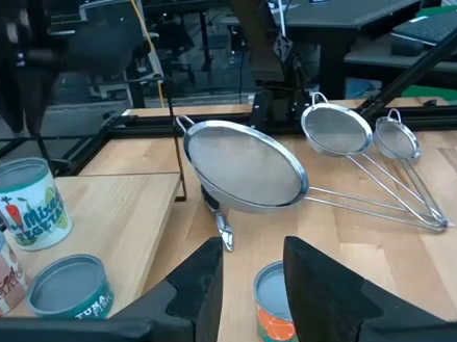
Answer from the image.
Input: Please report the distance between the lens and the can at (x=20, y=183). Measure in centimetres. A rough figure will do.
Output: 34cm.
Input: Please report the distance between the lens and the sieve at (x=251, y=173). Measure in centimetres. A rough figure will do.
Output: 48cm.
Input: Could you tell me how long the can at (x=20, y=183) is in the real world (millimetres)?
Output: 103mm.
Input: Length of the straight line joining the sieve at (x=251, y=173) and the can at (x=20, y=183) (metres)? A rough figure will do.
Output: 0.29m.
